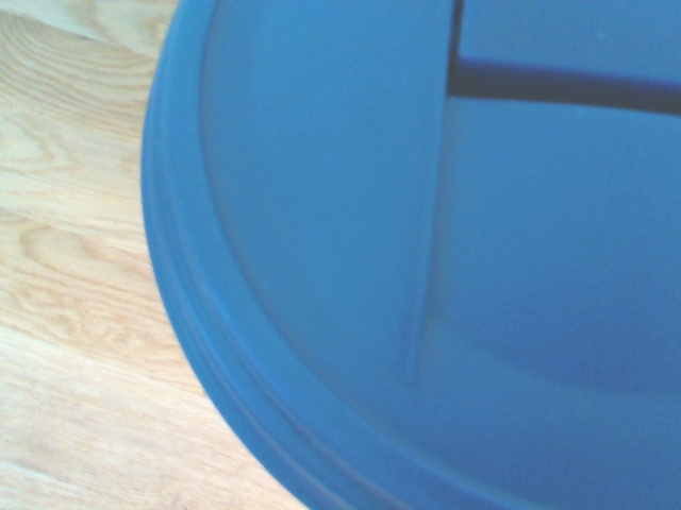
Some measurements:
Input: Work out how far pixel (78, 115) is from the camera's viewpoint. Report lengths in meters.
Output: 0.321 m
Input: Estimate the distance from the camera to pixel (135, 44). Report lengths in meters.
Output: 0.335 m
Input: More than 0.2 m between the camera and pixel (115, 334)?
Output: yes
Input: Find the depth of pixel (132, 103). Report lengths in meters.
Output: 0.324 m
Input: Hey, which is nearer the camera, pixel (95, 49) or pixel (143, 340)?
Output: pixel (143, 340)
